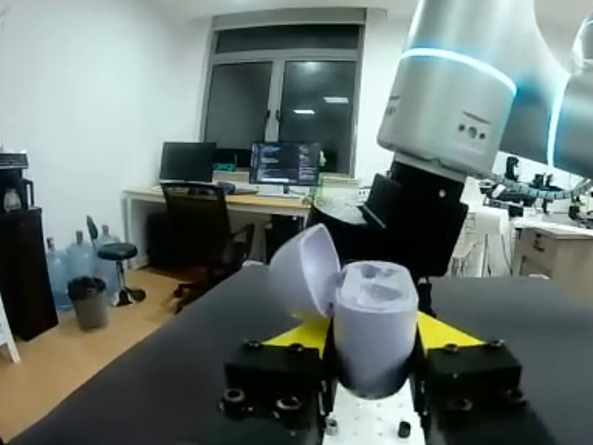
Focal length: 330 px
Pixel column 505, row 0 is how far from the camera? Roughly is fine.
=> Approximately 16 cm
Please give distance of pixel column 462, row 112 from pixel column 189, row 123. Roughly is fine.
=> Approximately 343 cm
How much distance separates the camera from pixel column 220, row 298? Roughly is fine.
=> Approximately 54 cm
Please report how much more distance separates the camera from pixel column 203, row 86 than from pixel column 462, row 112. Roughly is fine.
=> Approximately 300 cm
